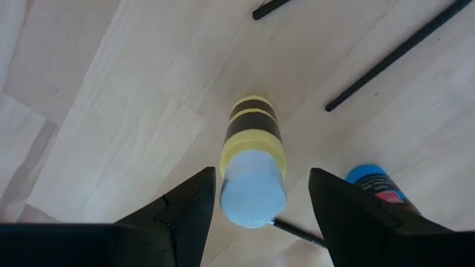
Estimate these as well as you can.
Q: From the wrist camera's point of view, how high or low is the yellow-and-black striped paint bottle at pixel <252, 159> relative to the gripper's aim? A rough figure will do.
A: Up 11 mm
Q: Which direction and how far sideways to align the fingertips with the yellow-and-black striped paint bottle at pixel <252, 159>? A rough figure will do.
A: Left 5 mm
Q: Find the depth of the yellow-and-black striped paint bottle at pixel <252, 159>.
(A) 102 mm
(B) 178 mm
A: A
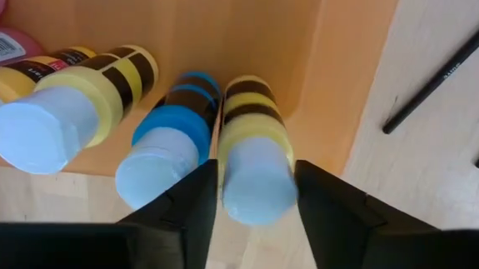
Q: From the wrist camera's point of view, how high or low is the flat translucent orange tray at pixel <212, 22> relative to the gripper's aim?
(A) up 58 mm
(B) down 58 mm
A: A
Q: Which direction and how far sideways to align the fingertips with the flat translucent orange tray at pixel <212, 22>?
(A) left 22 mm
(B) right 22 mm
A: A
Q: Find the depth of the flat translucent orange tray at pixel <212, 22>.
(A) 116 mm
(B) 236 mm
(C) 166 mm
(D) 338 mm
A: C
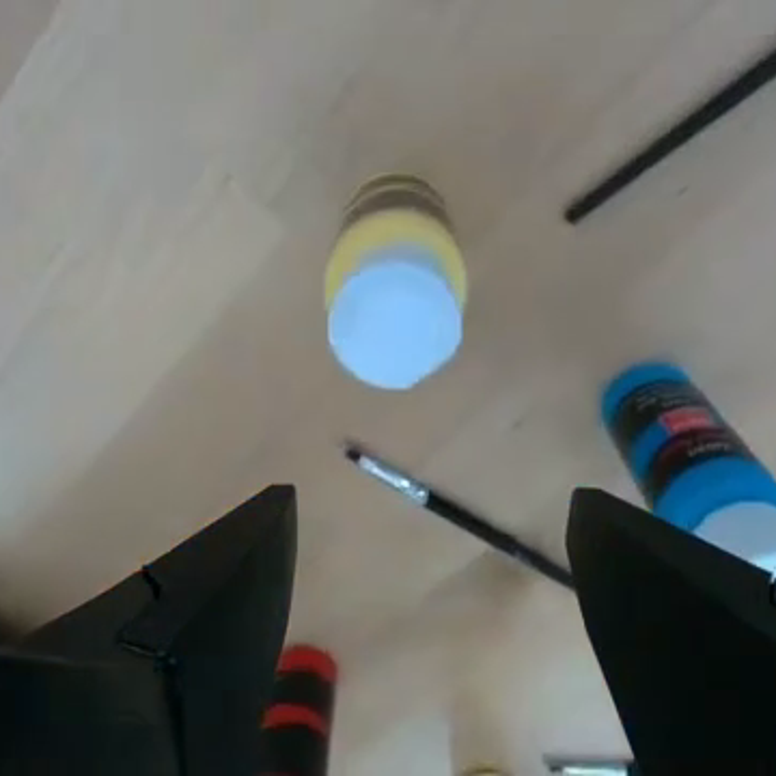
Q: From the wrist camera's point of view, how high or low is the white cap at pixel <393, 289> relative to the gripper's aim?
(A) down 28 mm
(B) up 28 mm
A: B
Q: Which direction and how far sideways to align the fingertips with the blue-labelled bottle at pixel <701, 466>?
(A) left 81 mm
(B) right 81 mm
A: B
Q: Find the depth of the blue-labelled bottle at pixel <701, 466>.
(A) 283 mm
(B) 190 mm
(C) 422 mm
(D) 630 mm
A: B
